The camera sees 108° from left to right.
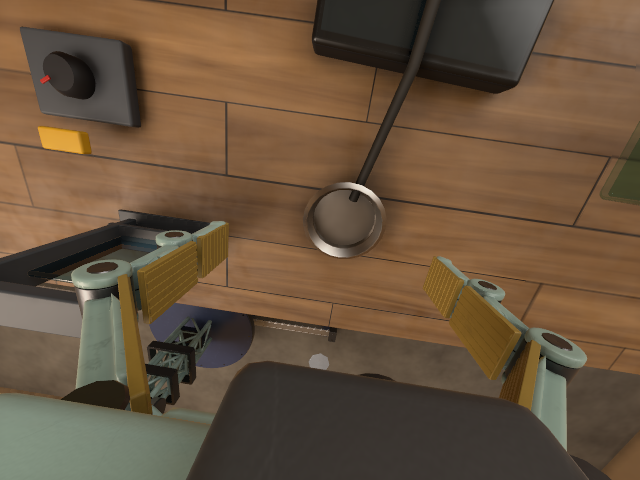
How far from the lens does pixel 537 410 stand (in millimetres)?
74

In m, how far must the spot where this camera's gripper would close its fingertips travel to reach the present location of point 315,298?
0.20

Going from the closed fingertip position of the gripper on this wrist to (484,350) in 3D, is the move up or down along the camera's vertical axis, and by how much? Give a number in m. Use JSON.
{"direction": "down", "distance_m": 0.047}

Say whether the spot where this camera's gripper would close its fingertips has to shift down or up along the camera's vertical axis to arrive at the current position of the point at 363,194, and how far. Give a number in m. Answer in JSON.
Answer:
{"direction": "up", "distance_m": 0.072}

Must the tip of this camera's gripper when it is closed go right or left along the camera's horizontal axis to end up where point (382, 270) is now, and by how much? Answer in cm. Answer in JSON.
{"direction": "right", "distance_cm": 8.9}

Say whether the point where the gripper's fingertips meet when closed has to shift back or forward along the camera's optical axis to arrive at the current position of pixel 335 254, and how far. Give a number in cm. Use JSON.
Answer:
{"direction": "forward", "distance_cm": 12.8}

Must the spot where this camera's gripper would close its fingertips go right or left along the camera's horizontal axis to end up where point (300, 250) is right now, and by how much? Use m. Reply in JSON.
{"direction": "left", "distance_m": 0.037}

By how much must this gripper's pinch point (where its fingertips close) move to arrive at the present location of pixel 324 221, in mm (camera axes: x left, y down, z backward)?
(1, -40, -124)

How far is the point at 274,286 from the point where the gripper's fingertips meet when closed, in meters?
0.20

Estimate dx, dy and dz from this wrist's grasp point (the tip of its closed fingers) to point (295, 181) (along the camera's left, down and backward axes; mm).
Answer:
(41, -94, -115)

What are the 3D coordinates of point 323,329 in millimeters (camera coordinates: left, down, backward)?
(-20, 503, -1305)

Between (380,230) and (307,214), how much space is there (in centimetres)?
9.9

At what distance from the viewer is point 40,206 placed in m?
0.36

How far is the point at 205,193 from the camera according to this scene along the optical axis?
1.094ft

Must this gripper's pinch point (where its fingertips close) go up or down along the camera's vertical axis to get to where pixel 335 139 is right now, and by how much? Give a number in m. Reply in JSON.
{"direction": "up", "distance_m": 0.143}

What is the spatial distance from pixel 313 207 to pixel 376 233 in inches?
3.63

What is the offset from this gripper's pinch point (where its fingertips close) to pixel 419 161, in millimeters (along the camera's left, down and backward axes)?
(-122, -116, -96)

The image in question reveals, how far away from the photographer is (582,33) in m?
0.25

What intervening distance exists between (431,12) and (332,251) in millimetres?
266

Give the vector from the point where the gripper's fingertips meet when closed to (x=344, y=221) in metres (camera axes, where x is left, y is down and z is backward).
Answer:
(-0.027, -0.040, -0.122)
